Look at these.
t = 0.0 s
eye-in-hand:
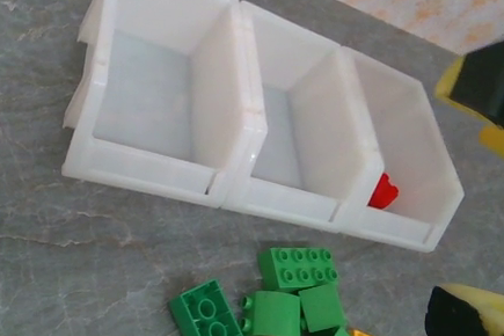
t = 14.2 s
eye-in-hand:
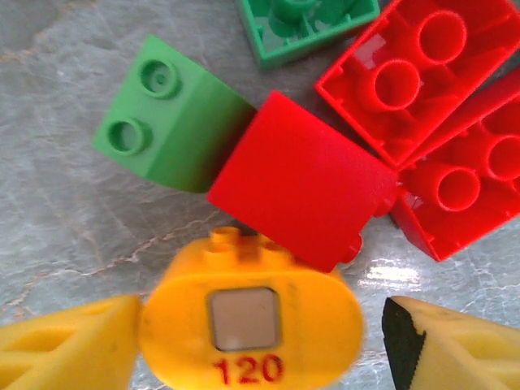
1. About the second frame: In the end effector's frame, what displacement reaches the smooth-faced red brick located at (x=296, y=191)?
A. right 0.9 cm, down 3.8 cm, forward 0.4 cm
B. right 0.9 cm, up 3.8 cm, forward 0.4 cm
B
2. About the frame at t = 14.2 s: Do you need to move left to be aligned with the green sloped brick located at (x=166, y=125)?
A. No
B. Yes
B
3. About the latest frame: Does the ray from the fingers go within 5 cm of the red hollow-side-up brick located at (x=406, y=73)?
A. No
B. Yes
A
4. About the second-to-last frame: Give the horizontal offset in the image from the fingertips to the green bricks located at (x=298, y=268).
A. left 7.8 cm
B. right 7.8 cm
B
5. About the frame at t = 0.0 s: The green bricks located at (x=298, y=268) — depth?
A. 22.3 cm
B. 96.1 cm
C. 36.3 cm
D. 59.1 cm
C
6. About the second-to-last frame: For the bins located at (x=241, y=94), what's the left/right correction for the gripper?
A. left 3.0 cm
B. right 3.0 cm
B
